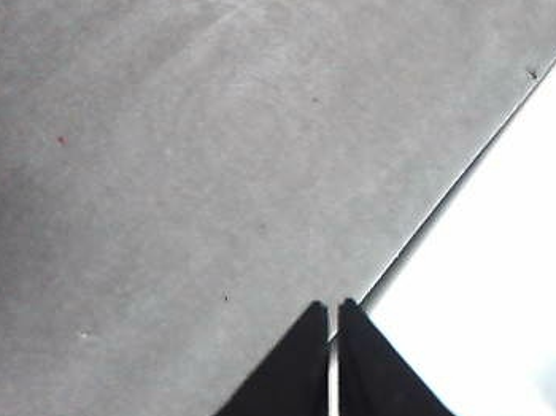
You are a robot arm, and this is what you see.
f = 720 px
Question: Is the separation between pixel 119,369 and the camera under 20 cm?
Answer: nope

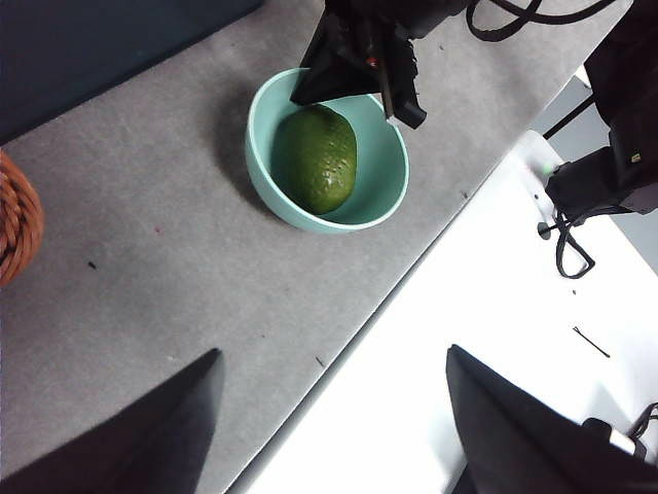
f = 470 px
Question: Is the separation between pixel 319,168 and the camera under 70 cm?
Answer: yep

